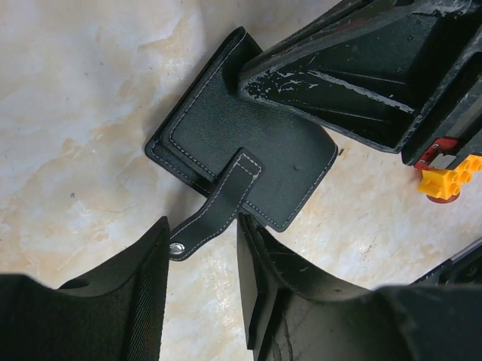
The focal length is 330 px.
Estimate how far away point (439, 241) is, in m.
0.375
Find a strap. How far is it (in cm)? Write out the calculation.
Location: (208, 223)
Opposite edges: (175, 259), (256, 159)
Size in pixels = √((256 - 175)² + (259 - 159)²) = 129 px
Actual size ≈ 7.5 cm
Distance from the camera = focal length × actual size / size in pixels = 330 × 7.5 / 129 = 19.2 cm
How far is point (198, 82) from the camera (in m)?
0.166
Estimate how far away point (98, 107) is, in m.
0.153
